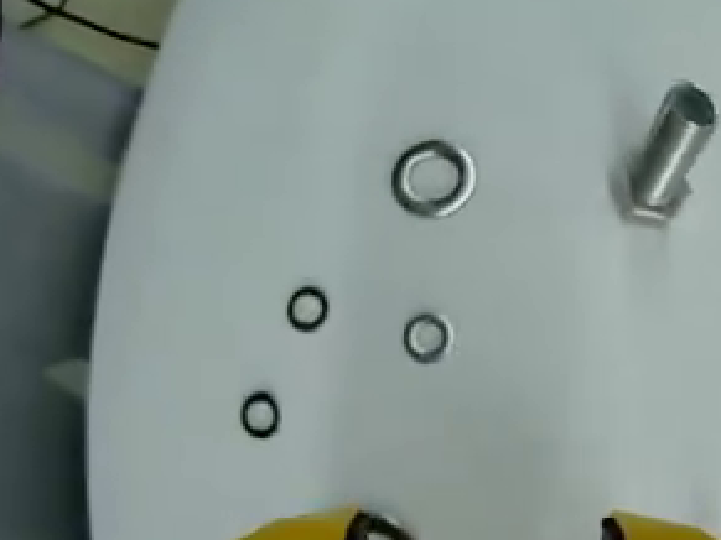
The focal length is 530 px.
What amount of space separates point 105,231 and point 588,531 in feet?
0.911

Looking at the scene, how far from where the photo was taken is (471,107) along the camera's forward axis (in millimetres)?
224

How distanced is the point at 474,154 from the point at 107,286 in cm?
18.8

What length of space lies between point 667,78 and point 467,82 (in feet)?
0.318

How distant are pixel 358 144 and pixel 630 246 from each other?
125mm

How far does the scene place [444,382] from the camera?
0.190m

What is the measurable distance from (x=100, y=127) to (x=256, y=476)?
8.35 inches

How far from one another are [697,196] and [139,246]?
0.258 meters

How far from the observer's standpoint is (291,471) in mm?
194

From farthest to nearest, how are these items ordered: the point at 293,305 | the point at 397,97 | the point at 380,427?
1. the point at 397,97
2. the point at 293,305
3. the point at 380,427

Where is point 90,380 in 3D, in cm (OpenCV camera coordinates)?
(-13.6, 5.2, 23.3)

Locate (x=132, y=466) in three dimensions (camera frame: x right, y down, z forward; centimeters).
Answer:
(-10.8, 8.6, 21.3)

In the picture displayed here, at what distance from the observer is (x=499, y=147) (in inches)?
8.44

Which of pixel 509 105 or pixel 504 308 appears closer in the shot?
pixel 504 308

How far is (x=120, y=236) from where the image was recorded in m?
0.253

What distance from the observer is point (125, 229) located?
25.3 centimetres

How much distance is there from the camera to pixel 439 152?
21.9cm

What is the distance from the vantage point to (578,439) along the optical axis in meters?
0.171

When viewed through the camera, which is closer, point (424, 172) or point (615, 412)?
point (615, 412)

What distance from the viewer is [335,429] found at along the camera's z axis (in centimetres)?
19.5

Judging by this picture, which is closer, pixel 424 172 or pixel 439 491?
pixel 439 491

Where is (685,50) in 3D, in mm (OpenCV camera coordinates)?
(155, -113, 208)

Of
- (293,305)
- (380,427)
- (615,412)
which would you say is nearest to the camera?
(615,412)
